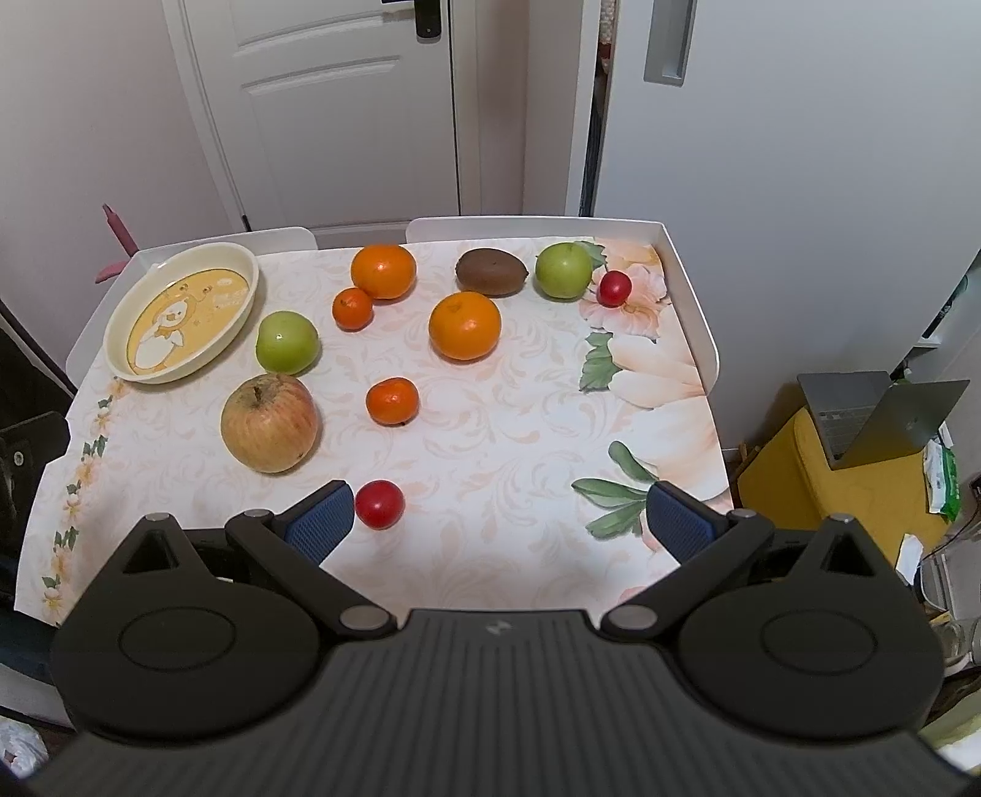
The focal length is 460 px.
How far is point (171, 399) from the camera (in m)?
0.35
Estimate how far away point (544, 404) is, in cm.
35.3
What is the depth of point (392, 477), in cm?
31.6
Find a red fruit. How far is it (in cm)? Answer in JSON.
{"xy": [379, 502], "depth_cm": 28.1}
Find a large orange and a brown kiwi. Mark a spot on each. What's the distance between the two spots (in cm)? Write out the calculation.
Large orange: at (465, 322), depth ≈ 35.4 cm
Brown kiwi: at (492, 272), depth ≈ 40.8 cm
Offset in the image plane ≈ 5.6 cm
Depth offset = 40.8 - 35.4 = 5.4 cm
Distance = √(offset in the image plane² + depth offset²) = √(5.6² + 5.4²) = 7.8 cm
